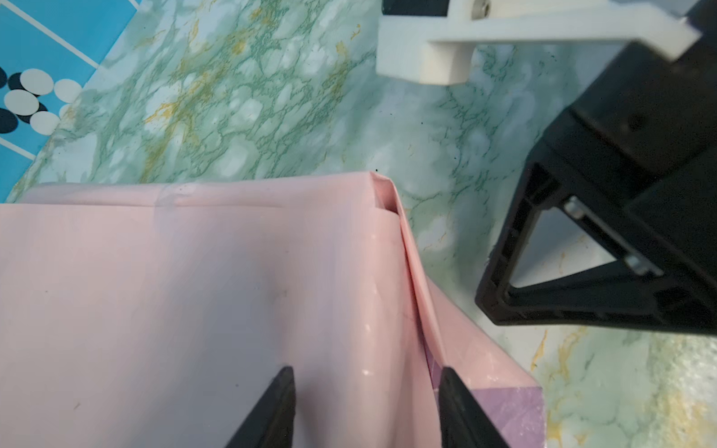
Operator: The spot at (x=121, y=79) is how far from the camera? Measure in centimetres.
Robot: Around 30.7cm.
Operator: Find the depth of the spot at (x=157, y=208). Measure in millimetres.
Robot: The spot at (x=157, y=208) sits about 127mm away.
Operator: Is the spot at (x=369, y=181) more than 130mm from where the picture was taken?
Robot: no
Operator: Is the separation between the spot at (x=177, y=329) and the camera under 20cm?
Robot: yes
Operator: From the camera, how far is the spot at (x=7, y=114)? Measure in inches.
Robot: It's roughly 12.7in from the lens.
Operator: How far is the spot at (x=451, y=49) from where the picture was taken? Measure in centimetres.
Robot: It's 10.2cm away.
